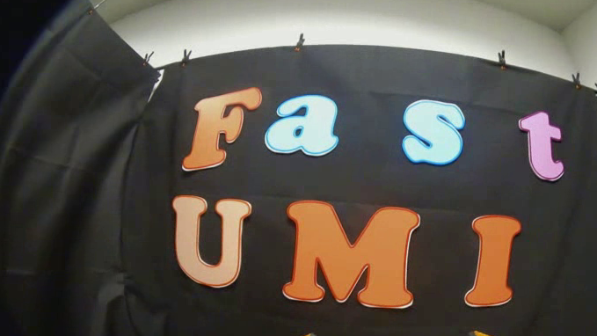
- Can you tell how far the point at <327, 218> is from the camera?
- 77.8 cm.
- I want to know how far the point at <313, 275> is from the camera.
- 73.9 cm.
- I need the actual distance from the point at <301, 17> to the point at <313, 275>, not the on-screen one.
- 159.3 cm.
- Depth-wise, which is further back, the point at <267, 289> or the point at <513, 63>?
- The point at <513, 63>.
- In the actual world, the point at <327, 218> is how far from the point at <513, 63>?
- 106.6 cm.
